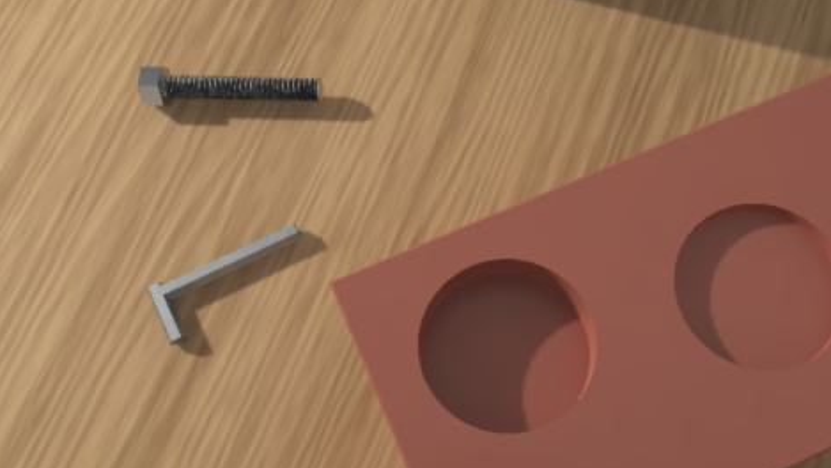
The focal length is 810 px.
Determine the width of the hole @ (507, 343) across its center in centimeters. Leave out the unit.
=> 2.9
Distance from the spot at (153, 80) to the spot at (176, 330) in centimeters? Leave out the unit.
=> 6.3
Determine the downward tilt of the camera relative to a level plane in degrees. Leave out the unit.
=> 69
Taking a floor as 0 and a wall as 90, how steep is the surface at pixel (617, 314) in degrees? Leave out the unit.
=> 0
